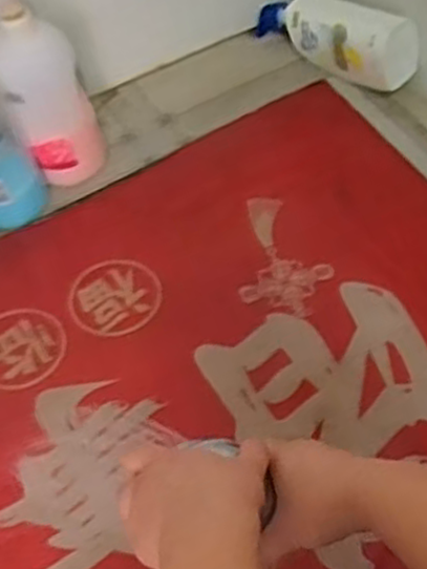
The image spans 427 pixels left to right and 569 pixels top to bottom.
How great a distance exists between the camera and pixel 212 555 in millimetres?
300

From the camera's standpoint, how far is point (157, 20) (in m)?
1.108

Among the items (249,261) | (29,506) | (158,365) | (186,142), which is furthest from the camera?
(186,142)

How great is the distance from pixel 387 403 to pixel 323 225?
0.276 metres

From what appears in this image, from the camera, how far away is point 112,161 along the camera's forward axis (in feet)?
3.390

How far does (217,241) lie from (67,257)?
18.3 cm

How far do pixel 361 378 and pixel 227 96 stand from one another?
1.535ft

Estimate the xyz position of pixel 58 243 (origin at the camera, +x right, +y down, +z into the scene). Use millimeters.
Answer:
(-189, -47, 964)

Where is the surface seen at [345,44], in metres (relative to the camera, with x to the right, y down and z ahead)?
(0.179, -0.317, 1.050)

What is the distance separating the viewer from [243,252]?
92.8 cm

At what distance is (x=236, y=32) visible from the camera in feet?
3.912

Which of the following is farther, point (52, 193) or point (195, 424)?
point (52, 193)

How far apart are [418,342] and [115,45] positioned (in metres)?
0.585

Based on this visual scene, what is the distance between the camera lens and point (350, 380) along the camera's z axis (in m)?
0.800

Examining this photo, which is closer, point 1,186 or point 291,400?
point 291,400

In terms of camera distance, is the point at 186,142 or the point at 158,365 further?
the point at 186,142

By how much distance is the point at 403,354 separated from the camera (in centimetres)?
81.4

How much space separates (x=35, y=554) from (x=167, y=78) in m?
0.712

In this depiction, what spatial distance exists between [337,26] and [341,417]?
1.819 ft

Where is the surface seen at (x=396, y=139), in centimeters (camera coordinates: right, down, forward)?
(24.8, -19.5, 103.8)

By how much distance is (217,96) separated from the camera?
3.547ft

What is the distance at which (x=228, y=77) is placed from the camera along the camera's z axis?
3.665 feet

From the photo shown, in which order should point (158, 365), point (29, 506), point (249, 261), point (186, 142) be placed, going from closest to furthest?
point (29, 506) → point (158, 365) → point (249, 261) → point (186, 142)
